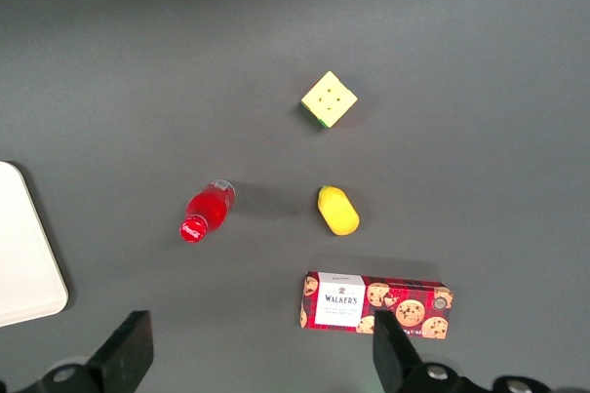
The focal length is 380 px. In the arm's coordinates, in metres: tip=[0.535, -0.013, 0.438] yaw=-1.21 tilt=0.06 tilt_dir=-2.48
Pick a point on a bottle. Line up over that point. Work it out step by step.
Bottle: at (207, 208)
Spot straight below the gripper: (272, 169)
Gap right in the image: about -0.082 m
Gap up in the image: about -0.029 m
Image right, in the arm's axes = (cos(yaw), sin(yaw)) = (cos(-1.21), sin(-1.21)) = (0.353, -0.936)
Image up, in the arm's axes = (-sin(yaw), cos(yaw)) = (0.936, 0.353)
Move = gap right * image right + gap up * image up = -0.082 * (0.353, -0.936) + (-0.029) * (0.936, 0.353) = (-0.056, 0.067) m
Target = tip + move = (0.535, -0.013) + (-0.056, 0.067) = (0.479, 0.054) m
Length of the move = sqrt((-0.056)^2 + 0.067^2) = 0.087 m
Lined up before the move (within 0.02 m)? 0.087 >= 0.02, so no
